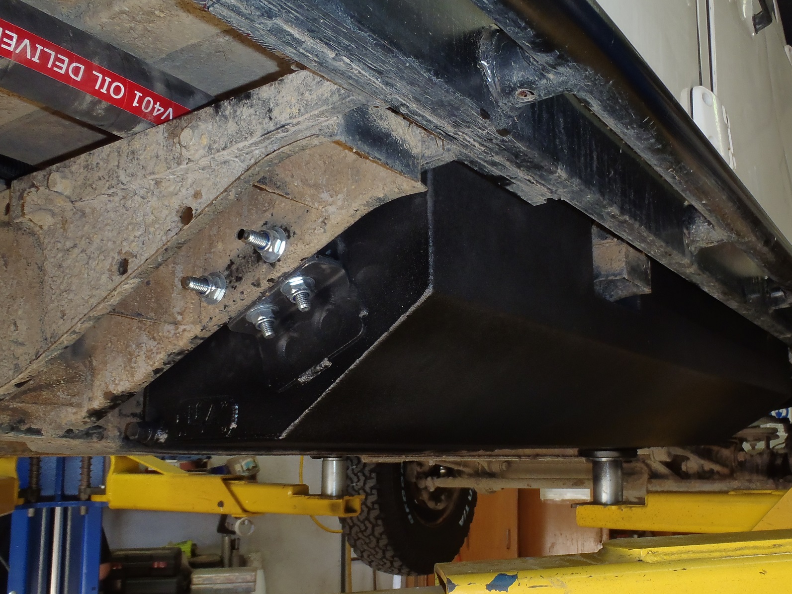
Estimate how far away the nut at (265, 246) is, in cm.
52.7
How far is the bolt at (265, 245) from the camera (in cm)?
52.7
